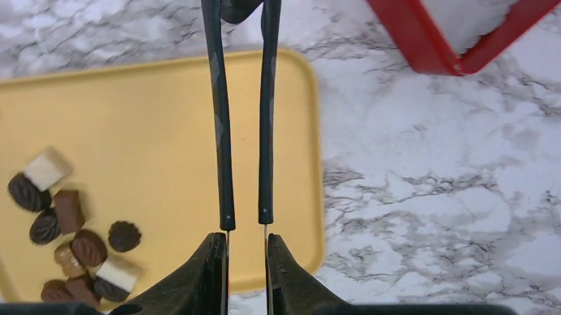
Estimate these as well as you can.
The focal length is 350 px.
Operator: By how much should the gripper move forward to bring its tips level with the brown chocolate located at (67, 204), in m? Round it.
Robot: The brown chocolate located at (67, 204) is 0.10 metres ahead.
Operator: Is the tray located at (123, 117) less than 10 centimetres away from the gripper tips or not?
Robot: nope
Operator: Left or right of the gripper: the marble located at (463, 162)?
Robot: For the marble located at (463, 162), it's right.
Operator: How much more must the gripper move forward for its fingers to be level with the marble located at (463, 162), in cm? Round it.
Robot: Roughly 16 centimetres.
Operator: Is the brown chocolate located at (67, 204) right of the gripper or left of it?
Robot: Left!
